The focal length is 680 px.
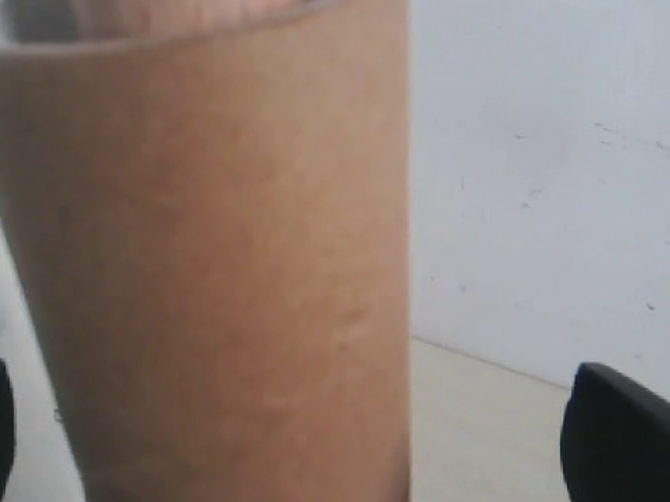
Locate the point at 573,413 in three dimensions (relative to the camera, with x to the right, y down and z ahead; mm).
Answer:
(41, 28, 122)

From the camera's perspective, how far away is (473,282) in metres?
0.41

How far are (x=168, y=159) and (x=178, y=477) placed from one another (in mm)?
39

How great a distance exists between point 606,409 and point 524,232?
277mm

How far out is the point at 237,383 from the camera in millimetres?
72

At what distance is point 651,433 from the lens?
10.0 cm

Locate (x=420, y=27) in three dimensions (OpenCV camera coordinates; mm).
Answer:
(44, -117, 357)

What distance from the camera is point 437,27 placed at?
0.35 metres

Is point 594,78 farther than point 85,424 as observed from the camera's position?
Yes

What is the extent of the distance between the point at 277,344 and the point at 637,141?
297 mm

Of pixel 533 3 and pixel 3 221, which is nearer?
pixel 3 221

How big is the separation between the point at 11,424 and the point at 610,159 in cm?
29.6

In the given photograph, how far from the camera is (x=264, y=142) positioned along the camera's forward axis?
61 millimetres

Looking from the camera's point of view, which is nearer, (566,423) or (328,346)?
(328,346)

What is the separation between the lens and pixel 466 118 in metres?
0.36

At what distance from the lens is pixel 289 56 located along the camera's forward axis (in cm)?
5.9

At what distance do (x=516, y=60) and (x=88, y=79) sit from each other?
12.25 inches

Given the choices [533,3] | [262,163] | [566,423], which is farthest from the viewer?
[533,3]

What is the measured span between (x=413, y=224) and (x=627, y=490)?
316mm

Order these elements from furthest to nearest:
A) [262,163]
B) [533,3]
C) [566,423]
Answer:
[533,3]
[566,423]
[262,163]

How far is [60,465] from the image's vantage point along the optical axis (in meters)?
0.22

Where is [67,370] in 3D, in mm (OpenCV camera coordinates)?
(-30, 13, 75)

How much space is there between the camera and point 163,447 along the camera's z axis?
0.250ft
